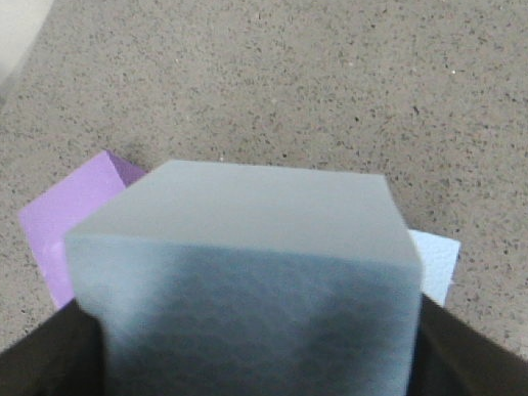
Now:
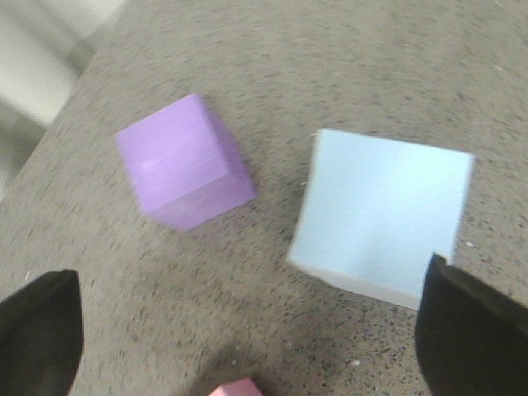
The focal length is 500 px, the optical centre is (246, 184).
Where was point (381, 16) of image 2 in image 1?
[316, 29]
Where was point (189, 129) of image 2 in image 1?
[104, 195]
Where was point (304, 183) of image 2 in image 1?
hidden
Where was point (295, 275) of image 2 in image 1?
hidden
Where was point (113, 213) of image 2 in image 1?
[38, 298]
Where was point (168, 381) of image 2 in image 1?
out of view
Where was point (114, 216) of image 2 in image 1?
[40, 301]
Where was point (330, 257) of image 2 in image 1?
moved
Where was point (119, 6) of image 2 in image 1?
[24, 53]
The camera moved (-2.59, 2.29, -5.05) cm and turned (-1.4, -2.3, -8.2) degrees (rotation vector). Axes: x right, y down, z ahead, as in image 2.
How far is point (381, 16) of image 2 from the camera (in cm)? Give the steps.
In image 1: (316, 29)
Lens distortion: small
Corrected for the turn = (316, 29) rotated by (1.4, 2.3, 8.2) degrees = (360, 28)
Disparity in x = 360 − 381 = -21 px
Pixels from centre = 360 − 246 = 114 px
Depth = (focal length × move right − pixels from centre × move ahead) ÷ disparity = (500 × (-2.59) − 114 × (-5.05)) ÷ (-21) = (-1295 − (-575.7)) ÷ (-21) = -719.3 ÷ (-21) = 34.3 cm
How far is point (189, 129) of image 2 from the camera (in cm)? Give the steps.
In image 1: (104, 195)
Lens distortion: small
Corrected for the turn = (104, 195) rotated by (1.4, 2.3, 8.2) degrees = (126, 164)
Disparity in x = 126 − 189 = -63 px
Pixels from centre = 126 − 246 = -120 px
Depth = (focal length × move right − pixels from centre × move ahead) ÷ disparity = (500 × (-2.59) − (-120) × (-5.05)) ÷ (-63) = (-1295 − 606) ÷ (-63) = -1901 ÷ (-63) = 30.2 cm
